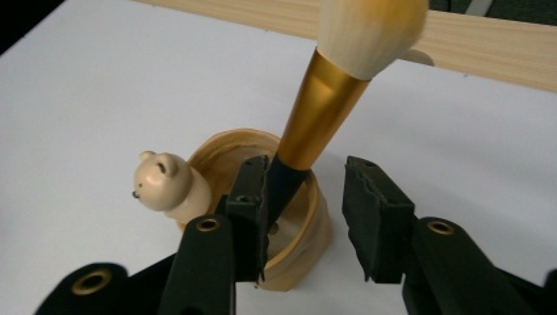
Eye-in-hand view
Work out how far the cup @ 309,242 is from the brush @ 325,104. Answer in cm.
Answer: That's roughly 6.9 cm.
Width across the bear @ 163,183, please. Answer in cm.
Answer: Best guess: 2.5 cm.
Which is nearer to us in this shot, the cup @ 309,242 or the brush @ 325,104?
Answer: The brush sits closer.
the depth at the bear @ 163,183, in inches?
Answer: It's 4.8 in away.
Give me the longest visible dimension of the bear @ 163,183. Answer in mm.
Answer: Around 39 mm long.
